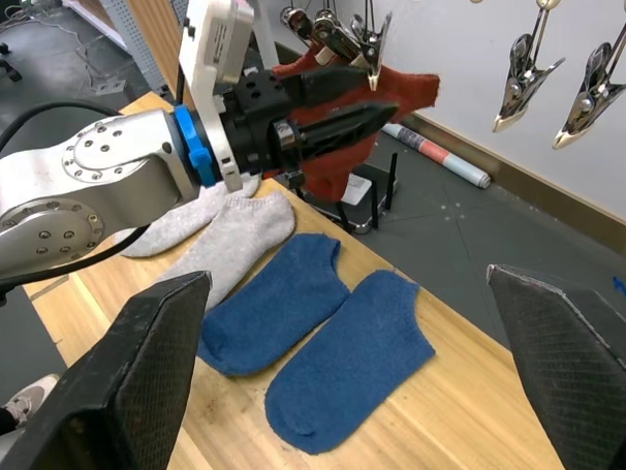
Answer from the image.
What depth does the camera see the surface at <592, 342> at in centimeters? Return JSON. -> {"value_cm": 6.5}
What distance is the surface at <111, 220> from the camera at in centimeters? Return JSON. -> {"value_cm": 24.0}
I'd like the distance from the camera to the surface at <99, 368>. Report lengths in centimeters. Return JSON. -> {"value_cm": 6.3}
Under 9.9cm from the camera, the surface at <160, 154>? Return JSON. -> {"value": false}
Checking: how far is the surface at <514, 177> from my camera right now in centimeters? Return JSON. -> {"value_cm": 112.4}
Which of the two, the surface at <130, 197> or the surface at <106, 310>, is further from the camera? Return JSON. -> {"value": "surface at <106, 310>"}
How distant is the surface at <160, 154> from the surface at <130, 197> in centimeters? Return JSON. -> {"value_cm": 3.2}
